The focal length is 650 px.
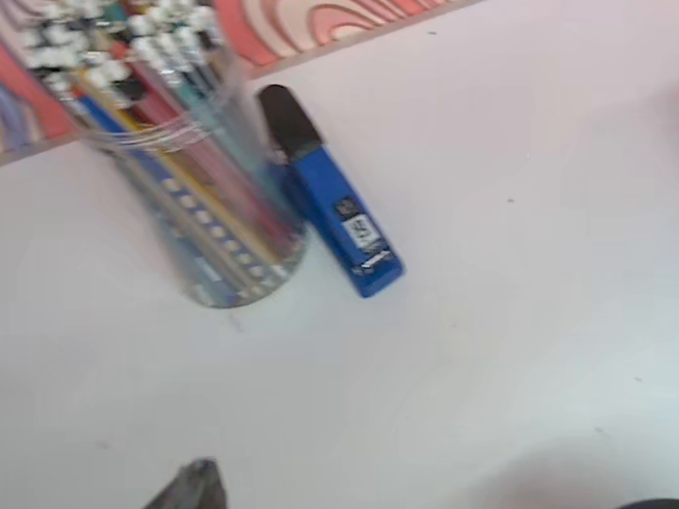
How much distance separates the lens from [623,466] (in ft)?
1.119

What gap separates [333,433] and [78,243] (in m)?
0.234

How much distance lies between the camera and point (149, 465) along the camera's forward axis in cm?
41.2

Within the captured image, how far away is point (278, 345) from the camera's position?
1.416 feet

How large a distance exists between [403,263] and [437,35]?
22.5cm

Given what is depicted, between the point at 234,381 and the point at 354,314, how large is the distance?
7.6 centimetres

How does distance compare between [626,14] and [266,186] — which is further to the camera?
[626,14]

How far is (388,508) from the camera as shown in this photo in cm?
36.5

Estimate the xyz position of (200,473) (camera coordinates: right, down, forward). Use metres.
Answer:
(-0.018, 0.028, 0.107)

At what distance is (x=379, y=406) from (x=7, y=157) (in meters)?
0.383

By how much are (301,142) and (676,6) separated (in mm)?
360

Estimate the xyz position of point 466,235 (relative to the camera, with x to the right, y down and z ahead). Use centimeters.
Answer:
(8.7, -1.2, 44.0)

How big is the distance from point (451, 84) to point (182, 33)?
27.0 cm

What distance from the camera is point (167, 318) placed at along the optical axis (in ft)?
1.514

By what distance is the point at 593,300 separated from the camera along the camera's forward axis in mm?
393

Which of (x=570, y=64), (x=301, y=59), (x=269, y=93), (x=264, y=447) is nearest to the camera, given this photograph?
(x=264, y=447)

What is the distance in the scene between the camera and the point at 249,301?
0.449 meters

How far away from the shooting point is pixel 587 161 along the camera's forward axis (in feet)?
1.475

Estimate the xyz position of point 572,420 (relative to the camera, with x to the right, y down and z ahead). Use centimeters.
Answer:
(13.0, 8.6, 36.0)

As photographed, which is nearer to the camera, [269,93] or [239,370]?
[239,370]

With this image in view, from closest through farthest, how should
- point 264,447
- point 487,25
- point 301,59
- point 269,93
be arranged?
point 264,447
point 269,93
point 487,25
point 301,59

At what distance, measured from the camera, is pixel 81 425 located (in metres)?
0.437

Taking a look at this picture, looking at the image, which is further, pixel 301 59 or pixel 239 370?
pixel 301 59
